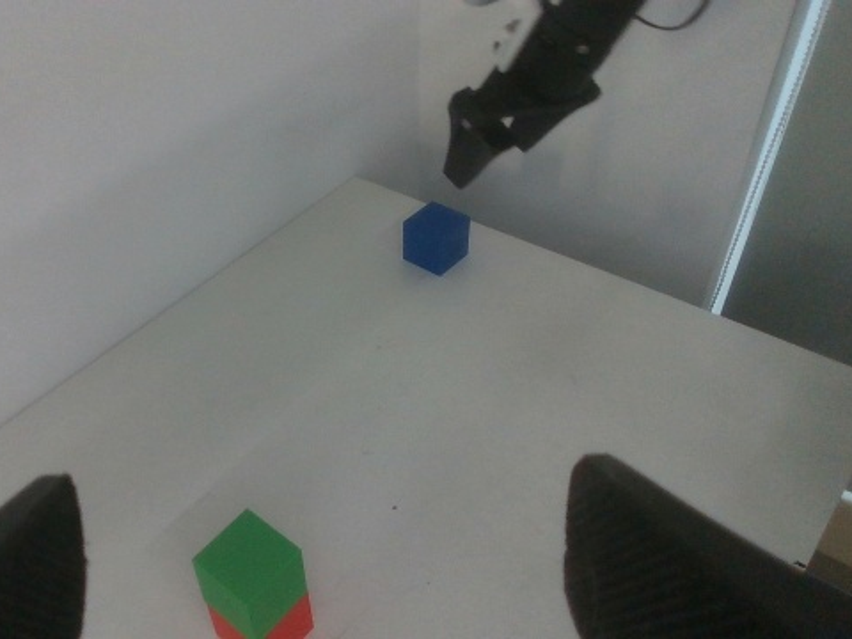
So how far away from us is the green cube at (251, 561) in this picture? 506 mm
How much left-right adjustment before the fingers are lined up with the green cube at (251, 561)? left: 37 mm
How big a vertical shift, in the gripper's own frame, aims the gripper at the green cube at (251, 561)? down: 258 mm
